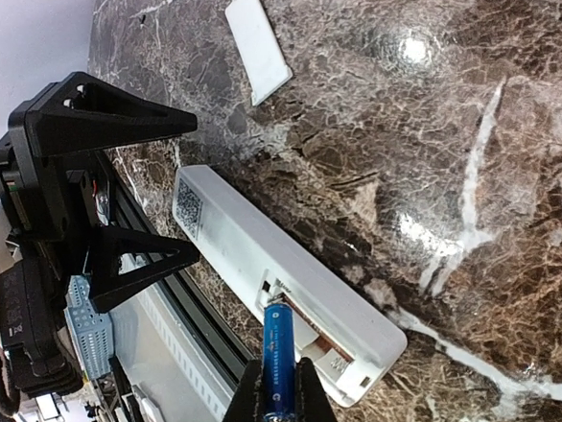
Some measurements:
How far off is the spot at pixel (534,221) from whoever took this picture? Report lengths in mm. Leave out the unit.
73

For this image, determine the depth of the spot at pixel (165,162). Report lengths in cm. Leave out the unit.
24.5

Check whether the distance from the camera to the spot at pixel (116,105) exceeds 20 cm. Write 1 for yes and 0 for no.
0

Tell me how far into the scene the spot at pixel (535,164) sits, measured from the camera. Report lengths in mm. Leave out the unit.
71

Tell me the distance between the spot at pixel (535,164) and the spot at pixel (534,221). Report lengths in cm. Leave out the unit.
1.6

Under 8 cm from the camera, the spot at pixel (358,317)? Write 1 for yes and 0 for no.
0

